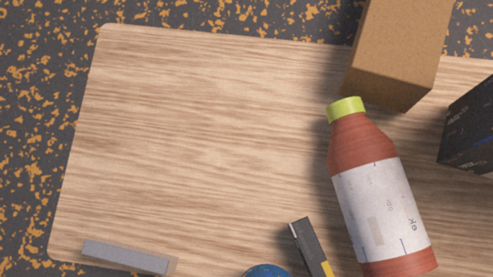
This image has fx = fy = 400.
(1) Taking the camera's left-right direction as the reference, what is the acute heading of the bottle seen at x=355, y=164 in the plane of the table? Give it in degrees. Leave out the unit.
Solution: 75
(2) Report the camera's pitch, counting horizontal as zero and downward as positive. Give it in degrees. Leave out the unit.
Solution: 76
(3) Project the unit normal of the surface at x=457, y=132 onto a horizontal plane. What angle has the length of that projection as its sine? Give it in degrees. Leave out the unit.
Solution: 90
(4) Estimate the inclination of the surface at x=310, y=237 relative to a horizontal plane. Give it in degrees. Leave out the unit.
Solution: 0
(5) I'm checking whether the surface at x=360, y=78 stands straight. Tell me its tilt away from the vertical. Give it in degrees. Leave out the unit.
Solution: 0
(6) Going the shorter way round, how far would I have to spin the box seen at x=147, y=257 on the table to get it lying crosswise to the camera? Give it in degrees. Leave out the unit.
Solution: 13
